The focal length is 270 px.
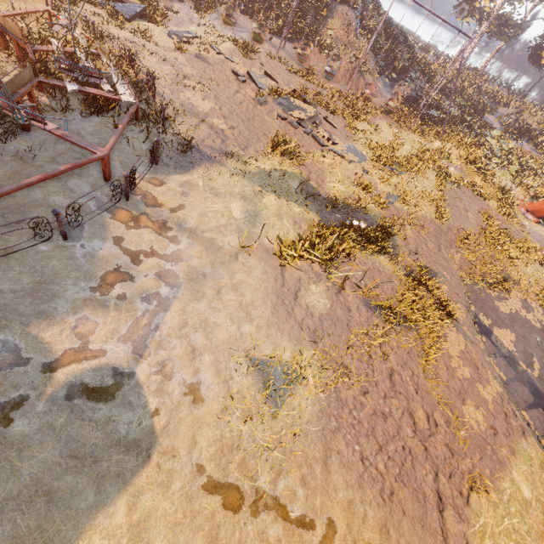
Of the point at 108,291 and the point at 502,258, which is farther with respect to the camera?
the point at 502,258

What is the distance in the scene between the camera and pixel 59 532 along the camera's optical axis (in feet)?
13.1

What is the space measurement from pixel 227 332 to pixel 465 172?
23.1m

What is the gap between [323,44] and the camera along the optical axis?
24562mm

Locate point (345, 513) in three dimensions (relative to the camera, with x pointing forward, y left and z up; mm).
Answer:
(5422, -1466, -4820)

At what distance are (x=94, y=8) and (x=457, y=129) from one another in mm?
30479

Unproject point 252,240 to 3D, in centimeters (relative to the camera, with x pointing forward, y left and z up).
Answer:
(860, 60, 98)

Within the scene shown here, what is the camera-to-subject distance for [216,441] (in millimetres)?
5332

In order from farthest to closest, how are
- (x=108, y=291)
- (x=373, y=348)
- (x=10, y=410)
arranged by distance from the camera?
1. (x=373, y=348)
2. (x=108, y=291)
3. (x=10, y=410)

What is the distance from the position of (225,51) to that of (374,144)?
11.1 metres

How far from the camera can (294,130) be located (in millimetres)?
14570

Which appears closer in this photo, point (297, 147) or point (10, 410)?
point (10, 410)

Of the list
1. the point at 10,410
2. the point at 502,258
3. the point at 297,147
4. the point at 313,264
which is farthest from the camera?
the point at 502,258

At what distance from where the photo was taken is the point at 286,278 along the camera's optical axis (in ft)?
27.1

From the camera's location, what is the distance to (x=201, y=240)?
796 cm

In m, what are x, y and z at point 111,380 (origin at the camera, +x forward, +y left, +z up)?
(5.29, 3.12, -2.11)

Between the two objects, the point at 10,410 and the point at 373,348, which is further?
the point at 373,348

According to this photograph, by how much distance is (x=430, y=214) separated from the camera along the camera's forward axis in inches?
543

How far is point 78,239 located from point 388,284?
959cm

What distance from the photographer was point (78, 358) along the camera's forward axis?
5297mm

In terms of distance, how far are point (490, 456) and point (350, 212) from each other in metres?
8.88

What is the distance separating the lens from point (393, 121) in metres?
22.7

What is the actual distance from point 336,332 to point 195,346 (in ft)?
12.8
